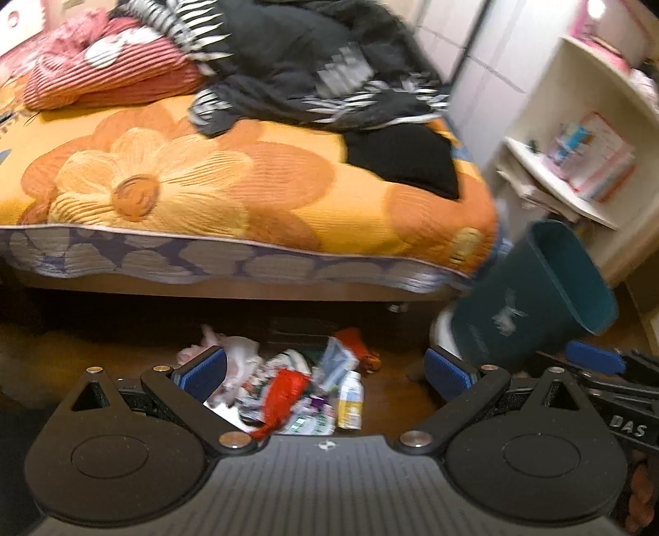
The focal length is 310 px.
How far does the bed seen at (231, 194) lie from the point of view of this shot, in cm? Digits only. 39.8
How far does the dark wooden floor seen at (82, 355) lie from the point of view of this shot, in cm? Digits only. 54.1
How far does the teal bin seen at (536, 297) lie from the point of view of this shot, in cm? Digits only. 39.7
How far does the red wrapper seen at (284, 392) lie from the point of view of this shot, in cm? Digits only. 57.1
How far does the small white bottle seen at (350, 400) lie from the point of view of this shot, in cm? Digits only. 62.0
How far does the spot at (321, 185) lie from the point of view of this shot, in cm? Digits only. 44.8
